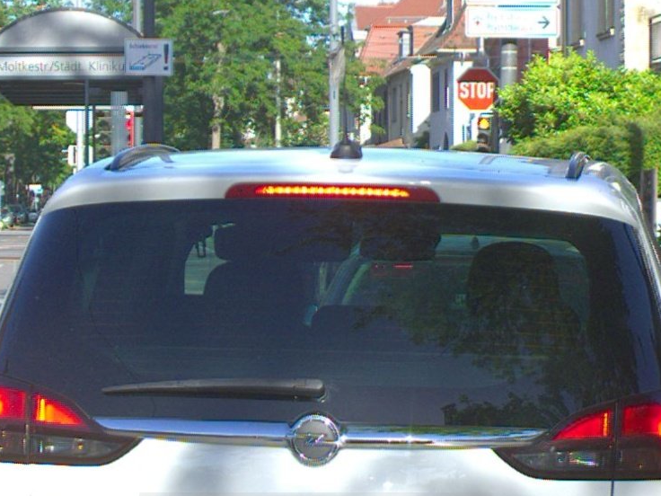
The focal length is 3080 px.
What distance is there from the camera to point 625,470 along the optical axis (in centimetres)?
621

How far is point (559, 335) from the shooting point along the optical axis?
20.5ft

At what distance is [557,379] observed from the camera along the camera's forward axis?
6197 mm

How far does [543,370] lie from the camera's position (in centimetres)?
649

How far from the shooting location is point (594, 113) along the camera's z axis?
57.8 metres

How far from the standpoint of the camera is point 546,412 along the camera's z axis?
6.33 meters

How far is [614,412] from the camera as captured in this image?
6257 mm
